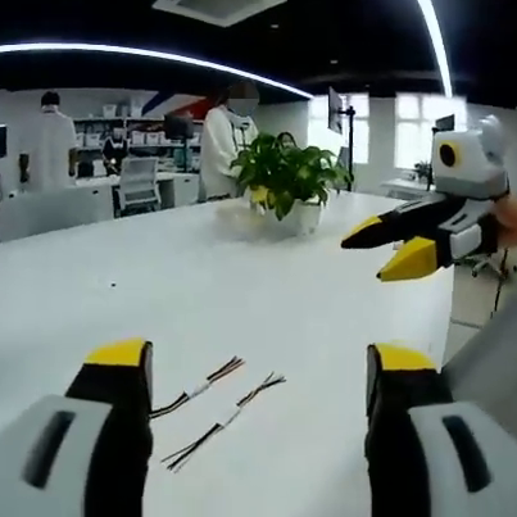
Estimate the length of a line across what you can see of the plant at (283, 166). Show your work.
Actual size: about 30.5 cm
Edges: (256, 136), (316, 203)
Size in the image = sqrt((316 - 256)^2 + (203 - 136)^2) = 90 px
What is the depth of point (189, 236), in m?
0.868
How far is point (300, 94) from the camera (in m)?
5.696
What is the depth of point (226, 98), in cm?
173.9
